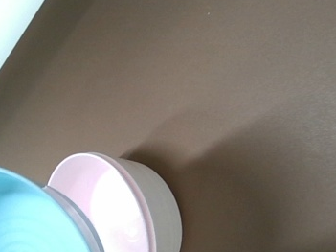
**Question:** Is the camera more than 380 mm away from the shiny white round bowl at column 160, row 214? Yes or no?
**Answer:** No

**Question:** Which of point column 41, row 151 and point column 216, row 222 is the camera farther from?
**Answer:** Point column 41, row 151

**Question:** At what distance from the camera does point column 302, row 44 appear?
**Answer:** 221 mm

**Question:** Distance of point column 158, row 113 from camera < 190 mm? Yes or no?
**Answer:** No

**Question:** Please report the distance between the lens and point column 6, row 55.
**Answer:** 436 mm

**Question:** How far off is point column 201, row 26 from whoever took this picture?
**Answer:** 262 mm

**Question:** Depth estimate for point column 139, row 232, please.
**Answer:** 285 mm

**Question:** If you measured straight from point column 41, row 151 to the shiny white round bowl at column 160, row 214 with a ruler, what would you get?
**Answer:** 201 mm

